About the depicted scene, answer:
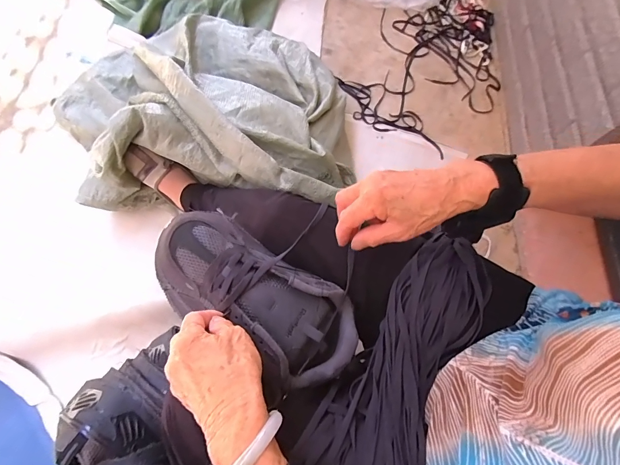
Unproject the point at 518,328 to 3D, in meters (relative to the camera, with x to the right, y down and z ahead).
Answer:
(0.218, 0.100, 0.361)

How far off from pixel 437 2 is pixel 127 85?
99.1 centimetres

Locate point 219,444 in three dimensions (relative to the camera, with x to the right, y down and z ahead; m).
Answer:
(-0.063, 0.146, 0.238)

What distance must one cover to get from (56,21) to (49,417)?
46.35 inches

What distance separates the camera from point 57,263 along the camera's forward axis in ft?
2.415

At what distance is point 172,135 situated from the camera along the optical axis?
0.634 meters

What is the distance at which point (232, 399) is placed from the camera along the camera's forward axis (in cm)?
24.8

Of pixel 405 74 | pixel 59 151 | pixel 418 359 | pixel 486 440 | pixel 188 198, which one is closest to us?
pixel 486 440

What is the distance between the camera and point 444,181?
315 millimetres

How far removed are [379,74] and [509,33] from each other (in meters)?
0.401

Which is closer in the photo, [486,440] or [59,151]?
[486,440]

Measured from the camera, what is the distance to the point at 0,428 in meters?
0.638

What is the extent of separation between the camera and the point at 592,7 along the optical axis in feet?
2.317

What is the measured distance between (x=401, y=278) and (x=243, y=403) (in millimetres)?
217

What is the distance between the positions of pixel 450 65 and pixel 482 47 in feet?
0.456

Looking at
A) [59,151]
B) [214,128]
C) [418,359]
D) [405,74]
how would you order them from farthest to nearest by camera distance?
[405,74] → [59,151] → [214,128] → [418,359]

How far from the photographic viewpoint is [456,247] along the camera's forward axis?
39.3 centimetres

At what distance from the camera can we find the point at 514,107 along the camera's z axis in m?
0.935

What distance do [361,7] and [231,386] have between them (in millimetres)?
1257

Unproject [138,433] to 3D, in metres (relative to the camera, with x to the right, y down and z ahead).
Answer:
(-0.221, 0.259, 0.446)

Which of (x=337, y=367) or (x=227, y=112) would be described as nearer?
(x=337, y=367)

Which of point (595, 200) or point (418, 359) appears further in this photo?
point (418, 359)

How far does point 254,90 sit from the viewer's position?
0.748 m
